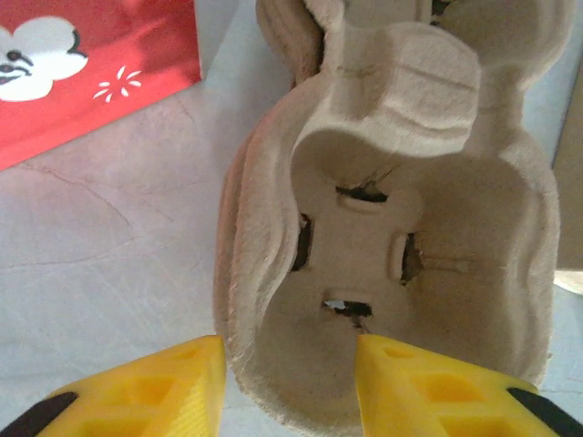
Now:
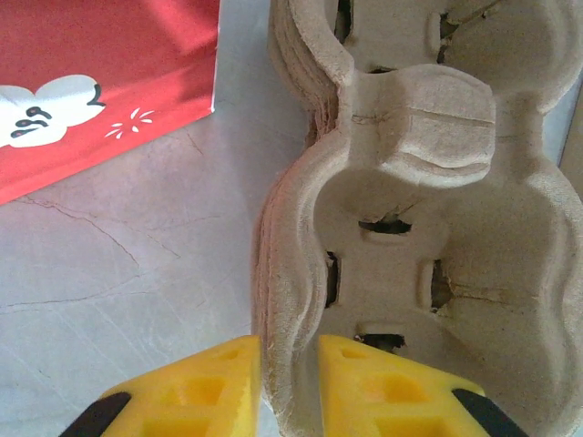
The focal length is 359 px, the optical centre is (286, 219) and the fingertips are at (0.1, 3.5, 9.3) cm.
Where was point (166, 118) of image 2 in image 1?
[154, 82]
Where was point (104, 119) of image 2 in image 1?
[90, 76]
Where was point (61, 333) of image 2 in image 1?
[60, 293]
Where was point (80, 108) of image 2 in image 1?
[62, 58]
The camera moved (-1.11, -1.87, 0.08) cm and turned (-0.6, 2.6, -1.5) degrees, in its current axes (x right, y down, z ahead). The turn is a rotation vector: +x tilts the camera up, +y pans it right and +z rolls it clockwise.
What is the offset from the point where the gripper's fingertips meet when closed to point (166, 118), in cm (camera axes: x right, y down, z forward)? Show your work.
Match in image 1: (154, 82)
Lens distortion: small
Without the rotation = (154, 82) rotated by (0.6, -2.6, 1.5) degrees = (138, 71)
Disparity in y = 71 - 118 = -47 px
Pixels from centre = 71 - 219 = -148 px
Depth = (focal length × move down - pixels from centre × move ahead) / disparity = (359 × (-1.87) - (-148) × 0.08) / (-47) = (-671.33 - (-11.84)) / (-47) = -659.49 / (-47) = 14.0 cm
Right of the camera = (x - centre x) × depth / focal length = (166 - 286) × 14.0 / 359 = -4.7 cm
Down from the camera = (y - centre y) × depth / focal length = (118 - 219) × 14.0 / 359 = -3.9 cm
From the fingertips = (right, down, depth) - fingertips = (-4.7, -3.9, 14.0) - (0.1, 3.5, 9.3) = (-4.8, -7.4, 4.7) cm
Would the fingertips close on that exact spot? no
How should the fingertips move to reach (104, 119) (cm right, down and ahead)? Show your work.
Match in image 1: (90, 76)
Lens distortion: small
Without the rotation = (90, 76) rotated by (0.6, -2.6, 1.5) degrees = (71, 62)
Disparity in y = 62 - 119 = -57 px
Pixels from centre = 62 - 219 = -157 px
Depth = (focal length × move down - pixels from centre × move ahead) / disparity = (359 × (-1.87) - (-157) × 0.08) / (-57) = (-671.33 - (-12.56)) / (-57) = -658.77 / (-57) = 11.6 cm
Right of the camera = (x - centre x) × depth / focal length = (104 - 286) × 11.6 / 359 = -5.9 cm
Down from the camera = (y - centre y) × depth / focal length = (119 - 219) × 11.6 / 359 = -3.2 cm
From the fingertips = (right, down, depth) - fingertips = (-5.9, -3.2, 11.6) - (0.1, 3.5, 9.3) = (-6.0, -6.7, 2.3) cm
Would the fingertips close on that exact spot? no
